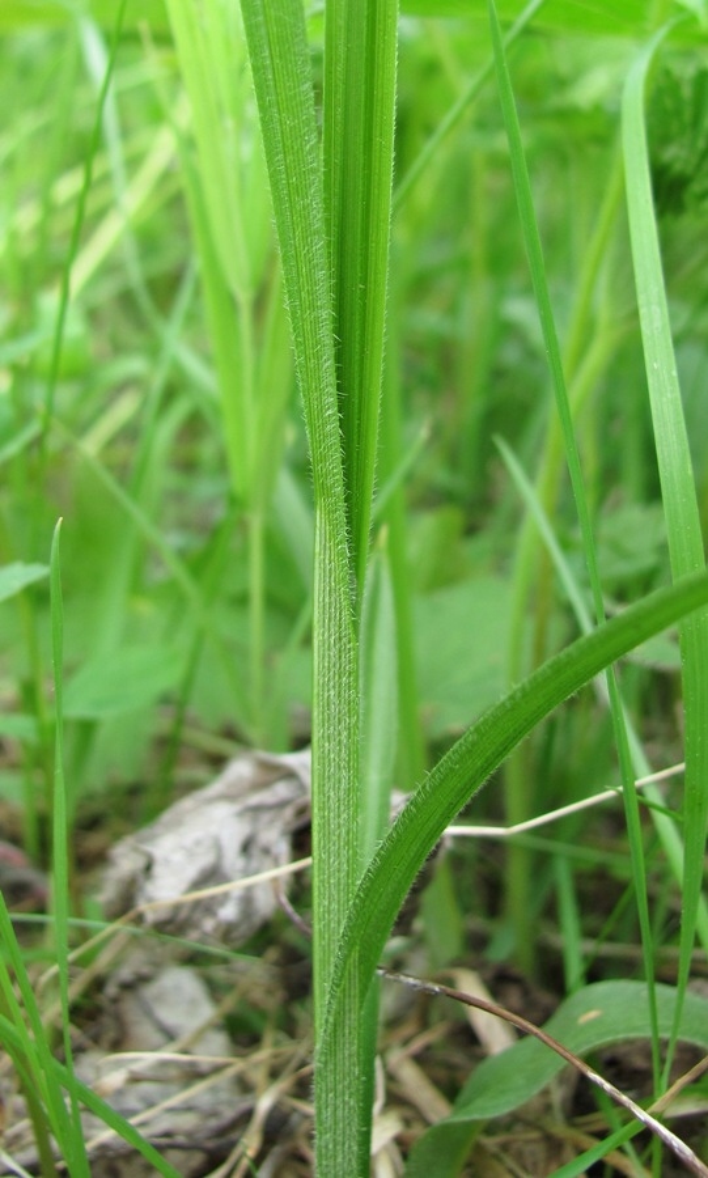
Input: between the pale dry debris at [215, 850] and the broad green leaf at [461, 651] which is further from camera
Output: The broad green leaf is farther.
